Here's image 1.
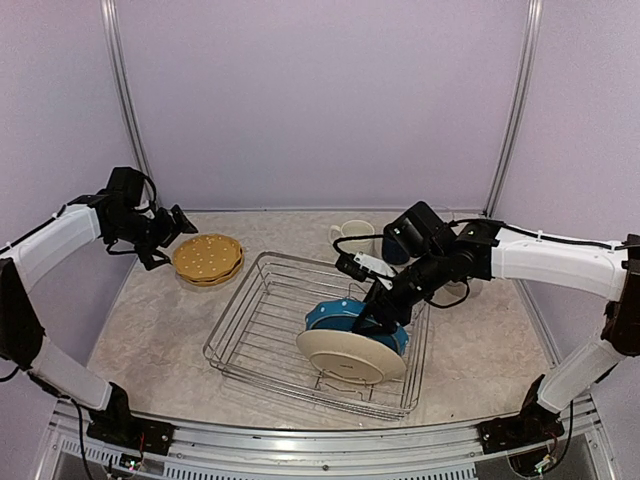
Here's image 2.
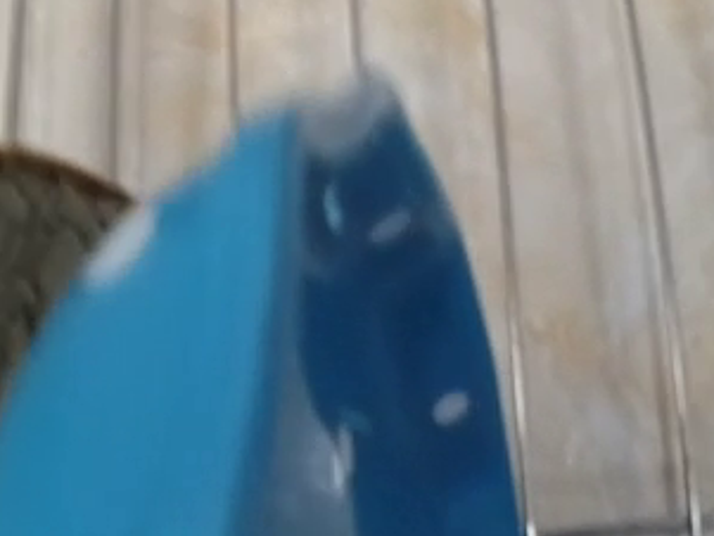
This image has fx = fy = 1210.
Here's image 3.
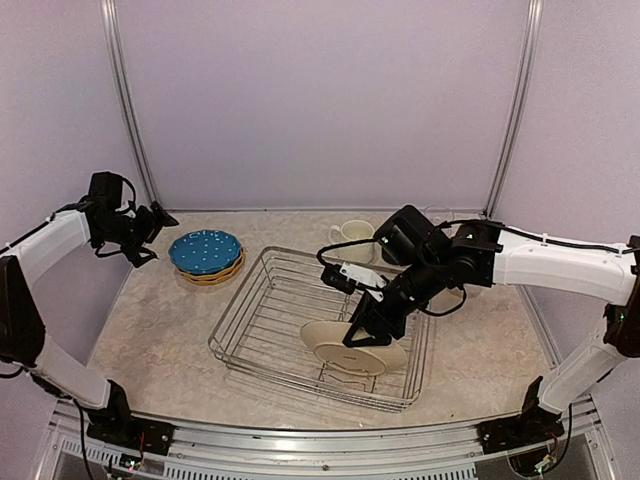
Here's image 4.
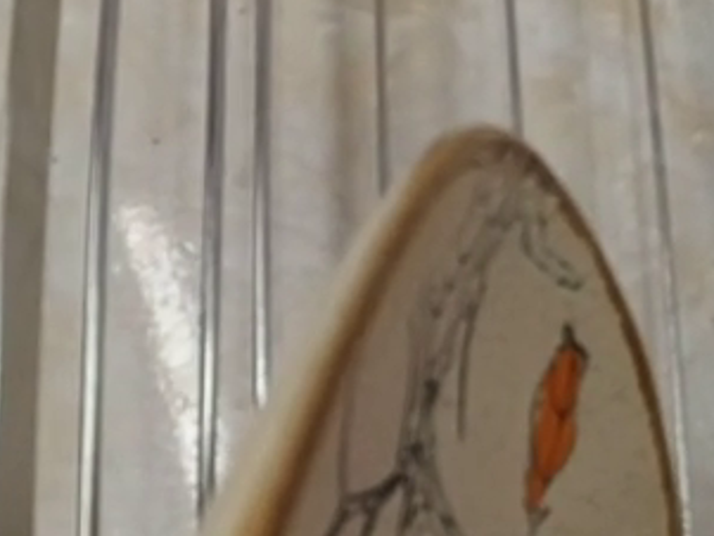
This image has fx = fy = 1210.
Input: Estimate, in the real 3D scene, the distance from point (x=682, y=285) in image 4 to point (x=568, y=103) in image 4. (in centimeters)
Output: 5.3 cm
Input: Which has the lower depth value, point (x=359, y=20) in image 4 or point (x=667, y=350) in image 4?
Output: point (x=667, y=350) in image 4
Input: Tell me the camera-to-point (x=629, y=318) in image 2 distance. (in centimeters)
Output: 26.0 cm
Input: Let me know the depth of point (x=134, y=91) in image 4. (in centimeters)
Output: 32.0 cm
